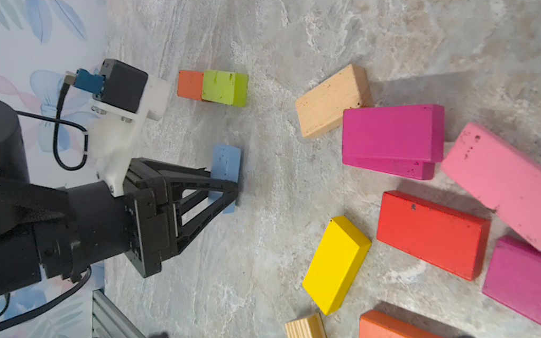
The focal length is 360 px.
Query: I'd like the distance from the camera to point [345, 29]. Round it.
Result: 26 cm
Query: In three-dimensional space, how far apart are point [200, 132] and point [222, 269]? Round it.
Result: 15 cm
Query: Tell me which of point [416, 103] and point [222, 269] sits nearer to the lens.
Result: point [416, 103]
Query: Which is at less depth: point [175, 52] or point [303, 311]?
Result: point [303, 311]
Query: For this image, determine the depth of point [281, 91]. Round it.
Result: 31 cm
